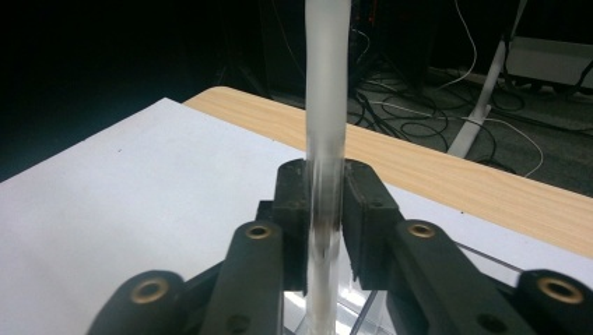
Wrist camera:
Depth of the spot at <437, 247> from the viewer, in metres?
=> 0.065
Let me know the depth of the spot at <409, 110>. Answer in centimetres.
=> 153.5
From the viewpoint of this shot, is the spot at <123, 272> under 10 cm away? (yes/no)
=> No
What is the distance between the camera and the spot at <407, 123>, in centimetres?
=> 145.4
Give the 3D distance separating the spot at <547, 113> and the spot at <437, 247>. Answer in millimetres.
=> 1837
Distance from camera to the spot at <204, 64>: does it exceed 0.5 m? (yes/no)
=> Yes
